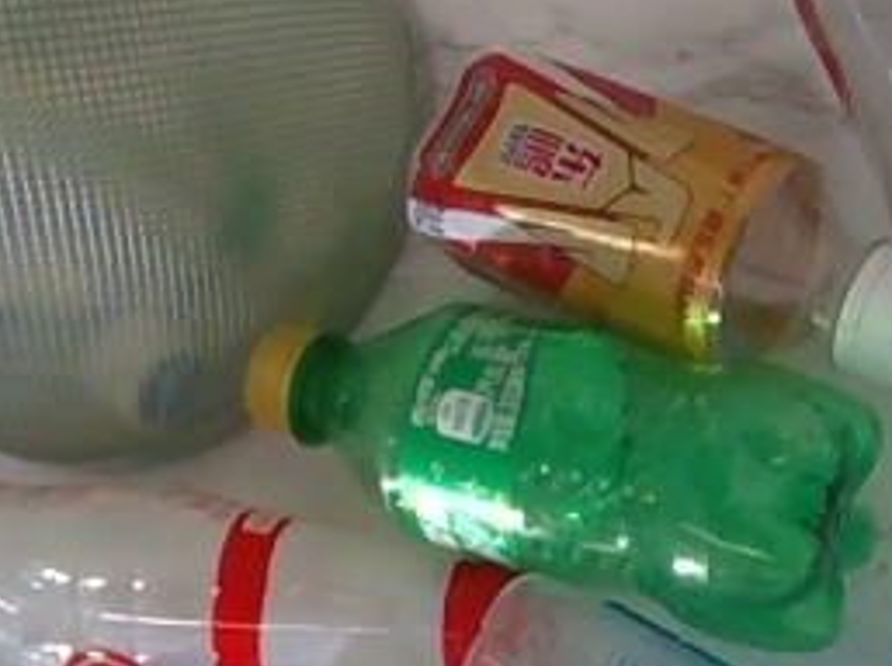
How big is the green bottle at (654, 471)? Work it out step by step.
True size ≈ 16.0 cm
Endpoints: (262, 344), (869, 541)
Apparent size = √((869 − 262)² + (541 − 344)²) = 638 px
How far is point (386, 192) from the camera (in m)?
0.406
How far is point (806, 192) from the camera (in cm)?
32.1
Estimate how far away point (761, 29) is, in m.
0.394
